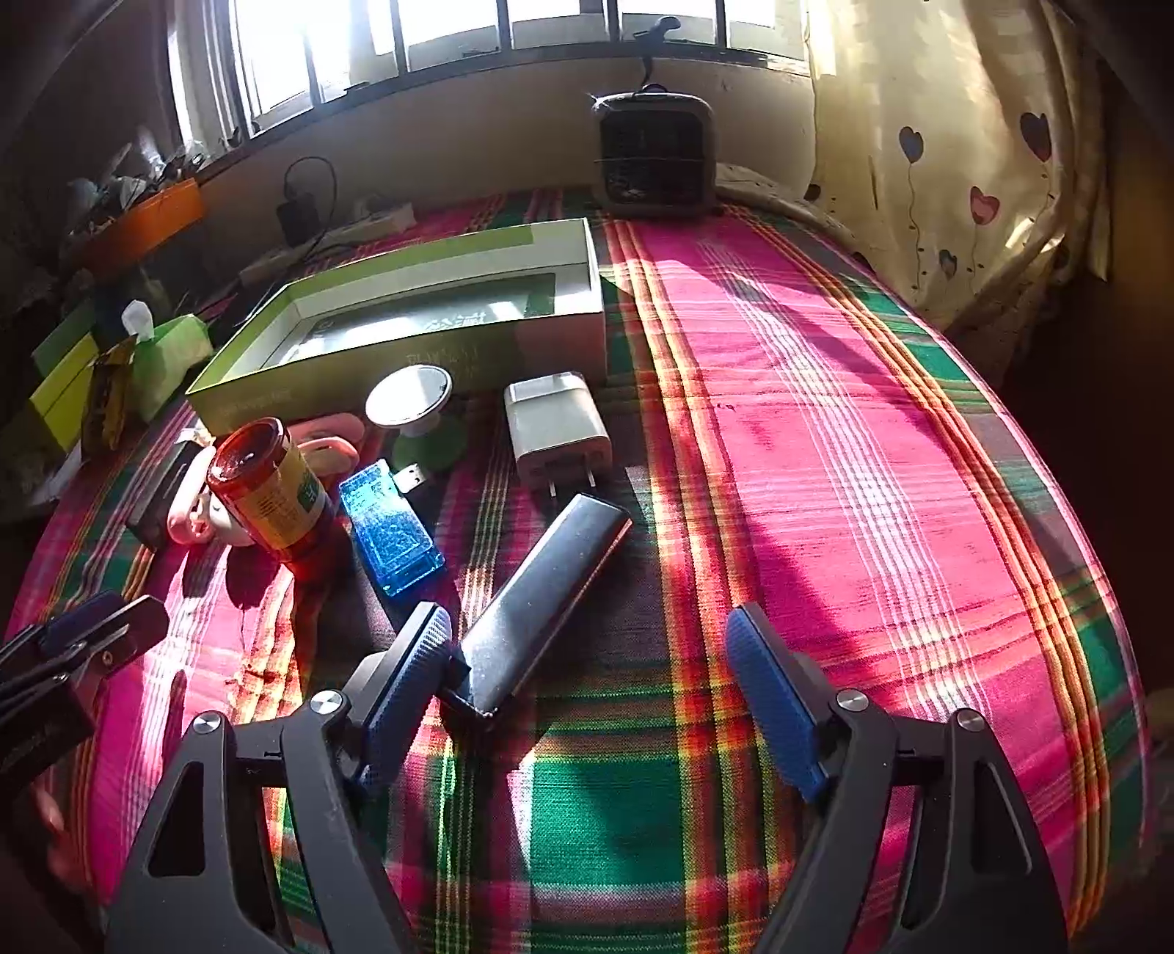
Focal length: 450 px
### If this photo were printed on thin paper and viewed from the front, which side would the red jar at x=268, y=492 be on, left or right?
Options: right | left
left

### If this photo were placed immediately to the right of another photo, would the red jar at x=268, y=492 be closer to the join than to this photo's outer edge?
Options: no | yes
yes

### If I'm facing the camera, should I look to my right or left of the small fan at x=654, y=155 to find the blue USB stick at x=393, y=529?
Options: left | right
right

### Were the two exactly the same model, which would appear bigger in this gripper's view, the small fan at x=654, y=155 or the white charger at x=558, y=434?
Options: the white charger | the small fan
the white charger

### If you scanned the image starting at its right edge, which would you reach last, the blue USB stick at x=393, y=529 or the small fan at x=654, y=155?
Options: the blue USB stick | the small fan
the blue USB stick

